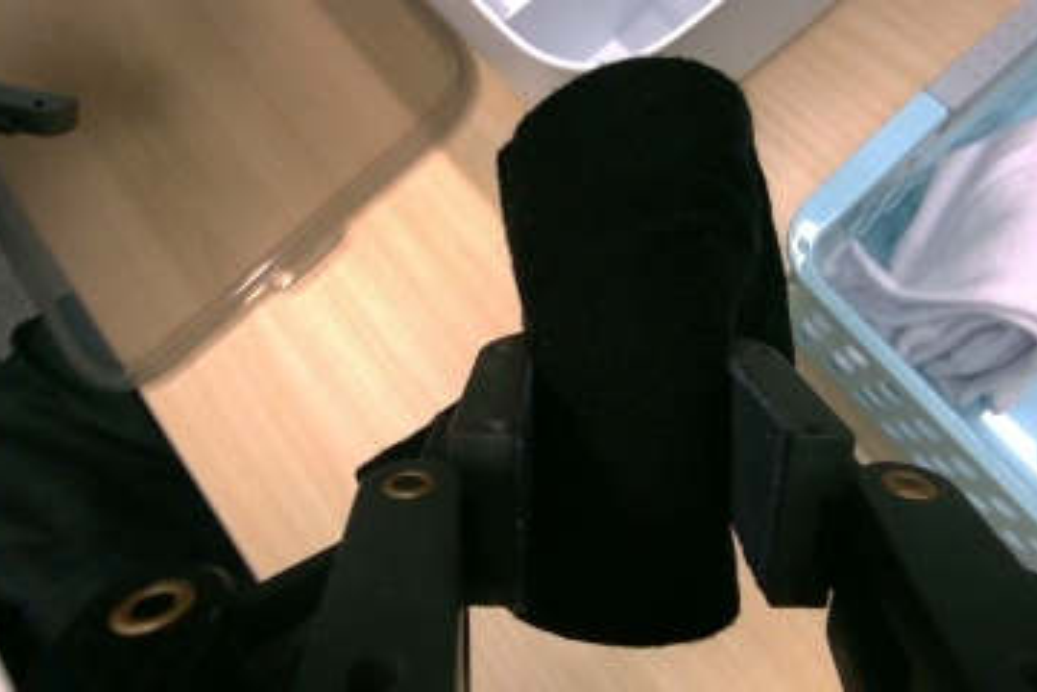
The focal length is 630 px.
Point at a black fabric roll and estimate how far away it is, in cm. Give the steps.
Location: (632, 183)
Opposite edges: (637, 59), (660, 643)
Span in the image = √((660 - 637)² + (643 - 59)²) = 584 px
Real span ≈ 8.3 cm
Distance = focal length × real span / span in the image = 630 × 8.3 / 584 = 9.0 cm
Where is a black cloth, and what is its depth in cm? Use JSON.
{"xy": [84, 511], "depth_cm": 29.1}
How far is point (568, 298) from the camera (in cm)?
9.1
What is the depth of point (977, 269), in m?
0.179
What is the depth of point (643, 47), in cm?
28.0
